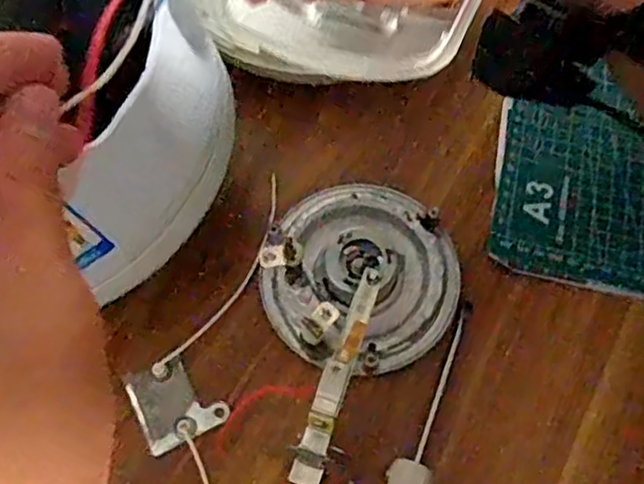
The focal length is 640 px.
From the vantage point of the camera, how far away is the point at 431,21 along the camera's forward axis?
0.802ft

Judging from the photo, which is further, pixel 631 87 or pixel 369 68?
pixel 631 87

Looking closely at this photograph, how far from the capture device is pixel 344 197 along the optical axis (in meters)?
0.380

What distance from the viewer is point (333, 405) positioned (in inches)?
11.36

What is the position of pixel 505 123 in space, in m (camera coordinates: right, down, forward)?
(0.114, -0.073, 0.398)

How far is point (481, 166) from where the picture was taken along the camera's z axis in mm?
413

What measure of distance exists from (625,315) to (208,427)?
24.2cm

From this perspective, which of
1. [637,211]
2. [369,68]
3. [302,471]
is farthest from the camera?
[637,211]

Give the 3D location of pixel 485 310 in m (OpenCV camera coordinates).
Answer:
(0.099, 0.041, 0.388)

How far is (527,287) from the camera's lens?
0.386 m

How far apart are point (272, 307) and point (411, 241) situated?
89 millimetres

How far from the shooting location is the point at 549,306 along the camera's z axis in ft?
1.254

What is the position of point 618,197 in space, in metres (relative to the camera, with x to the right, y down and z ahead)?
(0.179, -0.027, 0.388)

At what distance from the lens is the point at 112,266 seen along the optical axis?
1.004 ft

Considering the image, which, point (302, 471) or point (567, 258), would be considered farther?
point (567, 258)

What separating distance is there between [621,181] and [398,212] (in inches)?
5.35

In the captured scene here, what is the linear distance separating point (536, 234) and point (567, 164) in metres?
0.046

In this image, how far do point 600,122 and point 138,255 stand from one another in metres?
0.271

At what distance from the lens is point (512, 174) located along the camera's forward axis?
1.327ft

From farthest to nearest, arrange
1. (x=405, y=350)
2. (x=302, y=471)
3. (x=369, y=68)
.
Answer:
(x=405, y=350) > (x=302, y=471) > (x=369, y=68)

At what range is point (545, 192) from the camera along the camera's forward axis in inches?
15.84

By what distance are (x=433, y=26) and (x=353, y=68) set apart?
0.034 meters

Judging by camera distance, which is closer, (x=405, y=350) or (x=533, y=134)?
(x=405, y=350)
